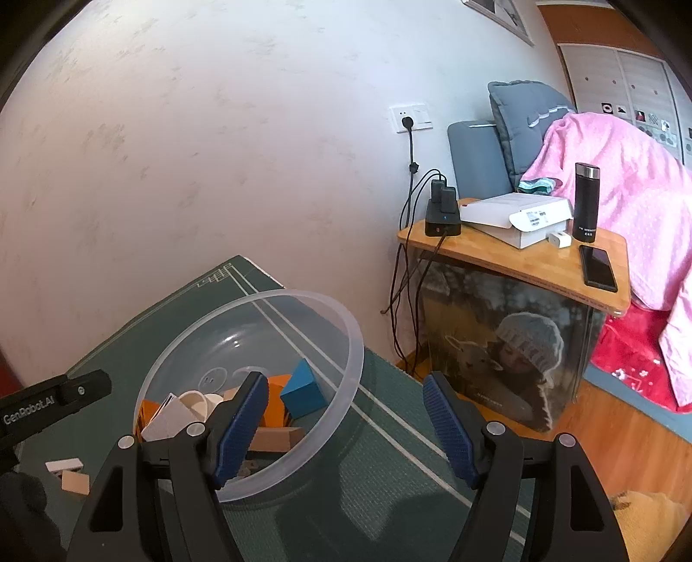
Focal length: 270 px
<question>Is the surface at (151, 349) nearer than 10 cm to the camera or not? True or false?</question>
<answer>false</answer>
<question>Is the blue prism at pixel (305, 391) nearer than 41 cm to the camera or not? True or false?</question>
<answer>true</answer>
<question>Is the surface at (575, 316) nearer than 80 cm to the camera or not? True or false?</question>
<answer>true</answer>
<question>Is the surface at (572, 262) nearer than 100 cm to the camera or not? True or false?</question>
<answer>true</answer>
